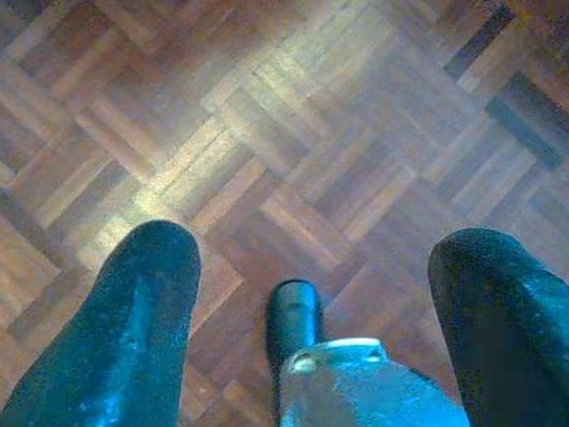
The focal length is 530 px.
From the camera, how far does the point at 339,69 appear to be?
689 millimetres

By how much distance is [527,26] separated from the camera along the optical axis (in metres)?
0.71

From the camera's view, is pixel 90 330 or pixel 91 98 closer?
pixel 90 330

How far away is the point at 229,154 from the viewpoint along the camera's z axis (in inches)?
26.42

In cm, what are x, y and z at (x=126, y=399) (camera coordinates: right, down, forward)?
(-1.7, 2.0, 5.7)

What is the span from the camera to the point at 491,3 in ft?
2.33

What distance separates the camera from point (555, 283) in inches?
2.92

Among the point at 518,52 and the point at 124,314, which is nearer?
the point at 124,314

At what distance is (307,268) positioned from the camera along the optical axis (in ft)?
2.18

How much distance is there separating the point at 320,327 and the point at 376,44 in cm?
37.2

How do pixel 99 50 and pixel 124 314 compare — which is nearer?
pixel 124 314

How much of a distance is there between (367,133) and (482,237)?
0.60 m

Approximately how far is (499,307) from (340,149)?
0.61 metres

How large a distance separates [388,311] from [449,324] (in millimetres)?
586

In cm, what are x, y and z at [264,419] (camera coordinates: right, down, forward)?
(-2.6, 25.6, 64.8)

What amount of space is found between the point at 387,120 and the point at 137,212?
34.1 cm

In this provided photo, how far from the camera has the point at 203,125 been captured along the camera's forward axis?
673 mm

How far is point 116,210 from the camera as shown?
0.66 m

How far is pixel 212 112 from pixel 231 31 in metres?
0.11

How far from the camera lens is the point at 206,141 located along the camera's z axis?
67.1cm

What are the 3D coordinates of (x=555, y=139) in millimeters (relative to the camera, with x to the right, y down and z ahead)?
(355, -97, 697)
